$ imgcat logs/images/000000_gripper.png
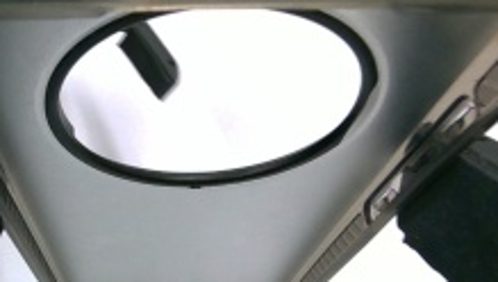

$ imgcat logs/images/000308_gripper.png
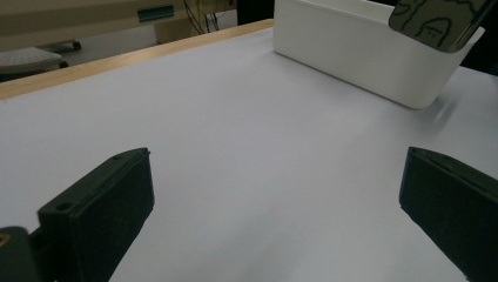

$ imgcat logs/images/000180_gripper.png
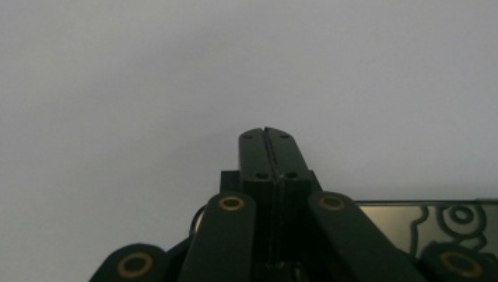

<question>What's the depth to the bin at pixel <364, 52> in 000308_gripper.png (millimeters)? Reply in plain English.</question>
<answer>The estimated depth of the bin at pixel <364, 52> in 000308_gripper.png from the camera is 337 mm.</answer>
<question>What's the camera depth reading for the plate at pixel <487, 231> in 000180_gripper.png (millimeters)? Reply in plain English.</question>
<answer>The plate at pixel <487, 231> in 000180_gripper.png appears at a camera distance of 92 mm.</answer>
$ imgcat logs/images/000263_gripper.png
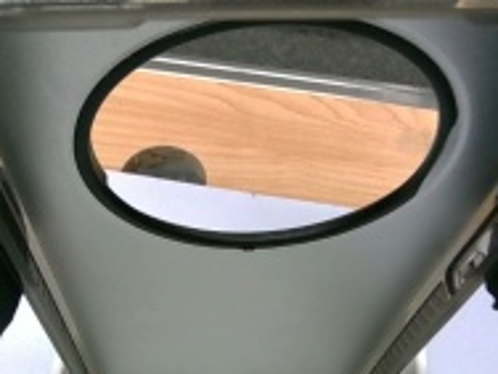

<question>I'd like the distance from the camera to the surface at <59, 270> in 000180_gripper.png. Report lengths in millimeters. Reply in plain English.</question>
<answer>The surface at <59, 270> in 000180_gripper.png sits 107 mm from the camera.</answer>
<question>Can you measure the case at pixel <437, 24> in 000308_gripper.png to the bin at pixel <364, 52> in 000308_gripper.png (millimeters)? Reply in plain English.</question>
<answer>A straight line from the case at pixel <437, 24> in 000308_gripper.png to the bin at pixel <364, 52> in 000308_gripper.png would be 138 mm long.</answer>
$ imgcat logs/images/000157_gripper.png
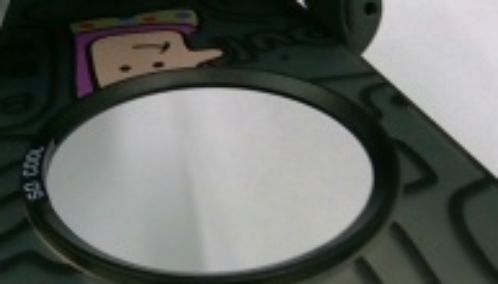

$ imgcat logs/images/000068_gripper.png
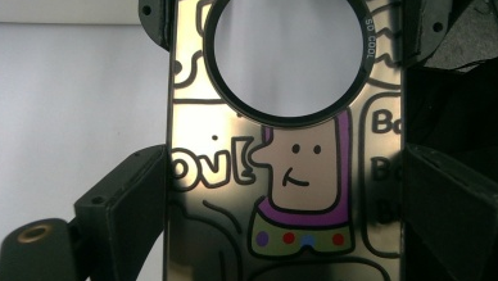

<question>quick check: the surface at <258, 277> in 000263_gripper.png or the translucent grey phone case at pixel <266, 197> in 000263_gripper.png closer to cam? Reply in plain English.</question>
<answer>Between the surface at <258, 277> in 000263_gripper.png and the translucent grey phone case at pixel <266, 197> in 000263_gripper.png, the one more in the foreground is the surface at <258, 277> in 000263_gripper.png.</answer>
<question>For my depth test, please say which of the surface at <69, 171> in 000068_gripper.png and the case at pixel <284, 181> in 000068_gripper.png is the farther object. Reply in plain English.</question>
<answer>Of the two, the surface at <69, 171> in 000068_gripper.png and the case at pixel <284, 181> in 000068_gripper.png, the farther is the surface at <69, 171> in 000068_gripper.png.</answer>
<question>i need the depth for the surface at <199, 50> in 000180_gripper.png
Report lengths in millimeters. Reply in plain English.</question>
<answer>The surface at <199, 50> in 000180_gripper.png lies at roughly 143 mm from the camera.</answer>
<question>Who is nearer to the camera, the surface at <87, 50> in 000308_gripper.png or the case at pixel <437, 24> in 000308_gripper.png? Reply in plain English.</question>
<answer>Comparing the surface at <87, 50> in 000308_gripper.png and the case at pixel <437, 24> in 000308_gripper.png, the smaller distance from the camera belongs to the case at pixel <437, 24> in 000308_gripper.png.</answer>
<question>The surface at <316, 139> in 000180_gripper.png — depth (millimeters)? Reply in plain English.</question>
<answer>The surface at <316, 139> in 000180_gripper.png appears at a camera distance of 124 mm.</answer>
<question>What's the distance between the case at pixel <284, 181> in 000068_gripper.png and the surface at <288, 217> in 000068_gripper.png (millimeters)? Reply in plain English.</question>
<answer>The distance separating the case at pixel <284, 181> in 000068_gripper.png and the surface at <288, 217> in 000068_gripper.png is roughly 11 mm.</answer>
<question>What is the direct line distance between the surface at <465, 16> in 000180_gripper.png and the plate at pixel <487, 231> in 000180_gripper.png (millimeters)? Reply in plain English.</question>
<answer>distance from the surface at <465, 16> in 000180_gripper.png to the plate at pixel <487, 231> in 000180_gripper.png is roughly 103 mm</answer>
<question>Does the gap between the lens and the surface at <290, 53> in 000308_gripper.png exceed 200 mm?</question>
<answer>yes</answer>
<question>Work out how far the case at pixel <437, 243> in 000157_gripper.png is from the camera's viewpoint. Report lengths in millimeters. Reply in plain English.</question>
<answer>Looking through the camera, the case at pixel <437, 243> in 000157_gripper.png is about 74 mm away.</answer>
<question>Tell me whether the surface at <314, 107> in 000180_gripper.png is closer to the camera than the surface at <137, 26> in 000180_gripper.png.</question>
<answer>yes</answer>
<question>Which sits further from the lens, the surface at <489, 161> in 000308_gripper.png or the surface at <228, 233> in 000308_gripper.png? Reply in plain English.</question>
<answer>Of the pair the surface at <228, 233> in 000308_gripper.png and the surface at <489, 161> in 000308_gripper.png, the one farther out is the surface at <489, 161> in 000308_gripper.png.</answer>
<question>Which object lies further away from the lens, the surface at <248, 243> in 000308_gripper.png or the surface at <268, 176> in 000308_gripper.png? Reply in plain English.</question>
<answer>Of the surface at <248, 243> in 000308_gripper.png and the surface at <268, 176> in 000308_gripper.png, the more distant from the viewpoint is the surface at <268, 176> in 000308_gripper.png.</answer>
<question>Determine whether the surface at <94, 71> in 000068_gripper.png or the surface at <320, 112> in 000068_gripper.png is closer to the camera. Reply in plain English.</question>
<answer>Between the surface at <94, 71> in 000068_gripper.png and the surface at <320, 112> in 000068_gripper.png, the one that comes first in depth is the surface at <320, 112> in 000068_gripper.png.</answer>
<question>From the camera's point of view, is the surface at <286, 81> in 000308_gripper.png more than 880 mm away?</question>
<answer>no</answer>
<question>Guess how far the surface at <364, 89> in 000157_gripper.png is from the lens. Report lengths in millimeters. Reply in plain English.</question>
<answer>The scene depth at the surface at <364, 89> in 000157_gripper.png is 105 mm.</answer>
